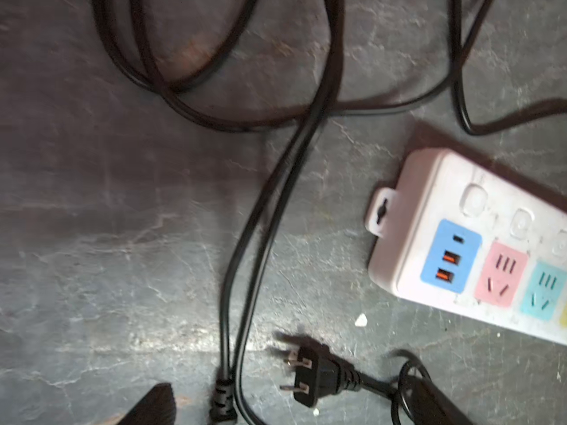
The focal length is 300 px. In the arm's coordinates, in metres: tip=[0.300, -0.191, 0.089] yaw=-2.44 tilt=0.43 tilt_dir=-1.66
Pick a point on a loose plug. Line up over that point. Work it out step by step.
Loose plug: at (305, 375)
Going straight down, the gripper lands at: (251, 301)
Gap right in the picture ~ 0.028 m
Gap up in the picture ~ -0.042 m
Picture right, in the arm's axes = (cos(yaw), sin(yaw)) = (cos(-2.44), sin(-2.44)) = (-0.764, -0.645)
Picture up, in the arm's axes = (-sin(yaw), cos(yaw)) = (0.645, -0.764)
Move = gap right * picture right + gap up * picture up = 0.028 * (-0.764, -0.645) + (-0.042) * (0.645, -0.764) = (-0.048, 0.014) m
Goal = tip + move = (0.300, -0.191) + (-0.048, 0.014) = (0.252, -0.177) m
Length of the move = sqrt((-0.048)**2 + 0.014**2) = 0.050 m
Lined up before moving (within 0.02 m)? 0.050 >= 0.02, so no
